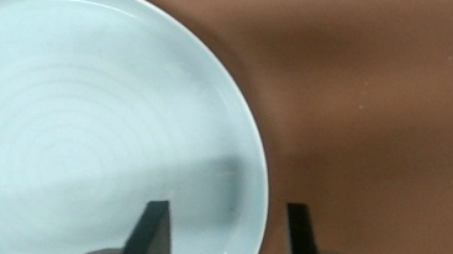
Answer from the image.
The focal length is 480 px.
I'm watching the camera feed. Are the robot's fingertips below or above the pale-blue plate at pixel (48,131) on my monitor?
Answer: Below.
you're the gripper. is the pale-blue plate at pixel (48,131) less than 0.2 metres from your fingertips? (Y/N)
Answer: Y.
